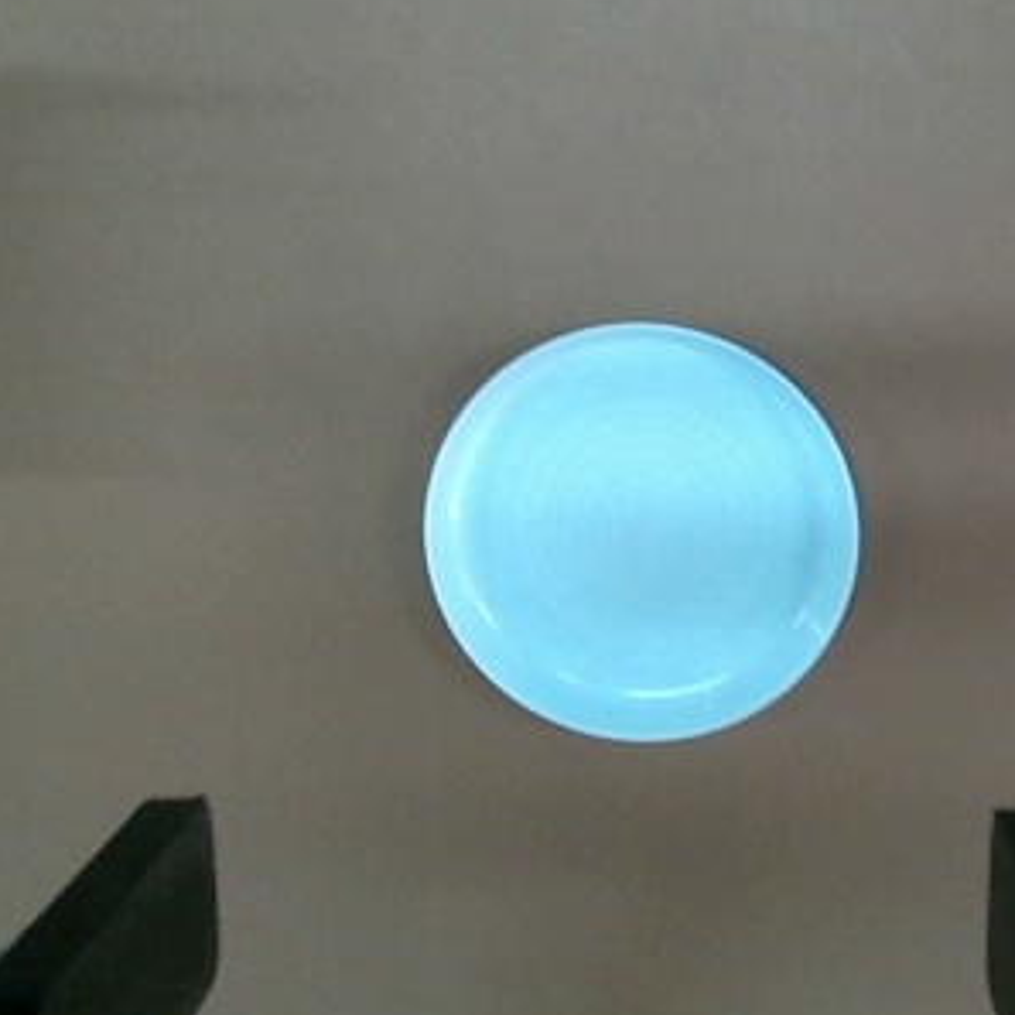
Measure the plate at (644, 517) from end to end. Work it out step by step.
Physical span ≈ 18.6 cm
Edge pixels: (425, 531), (856, 531)
Span in pixels = 856 - 425 = 431 px
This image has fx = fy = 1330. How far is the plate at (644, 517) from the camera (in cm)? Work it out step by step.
Distance = focal length × physical span / span in pixels = 1330 × 18.6 / 431 = 57.4 cm
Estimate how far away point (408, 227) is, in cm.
56.1
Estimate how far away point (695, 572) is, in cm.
58.2
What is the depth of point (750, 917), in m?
0.615
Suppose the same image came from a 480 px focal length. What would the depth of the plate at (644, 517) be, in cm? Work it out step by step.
Distance = focal length × physical span / span in pixels = 480 × 18.6 / 431 = 20.7 cm
